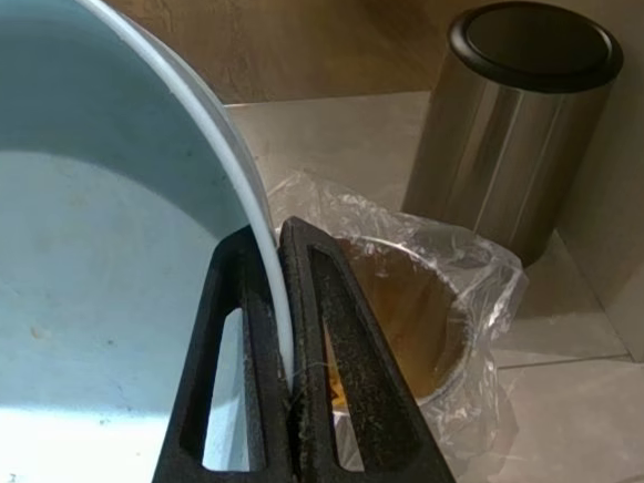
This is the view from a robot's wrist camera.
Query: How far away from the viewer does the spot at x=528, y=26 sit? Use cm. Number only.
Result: 95.4
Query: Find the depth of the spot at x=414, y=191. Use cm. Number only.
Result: 106.5
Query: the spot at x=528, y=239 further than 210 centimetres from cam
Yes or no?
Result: no
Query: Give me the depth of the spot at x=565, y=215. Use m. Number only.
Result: 1.105
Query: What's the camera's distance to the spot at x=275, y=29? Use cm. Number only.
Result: 156.6
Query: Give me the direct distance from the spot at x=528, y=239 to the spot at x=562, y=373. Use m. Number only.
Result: 0.190
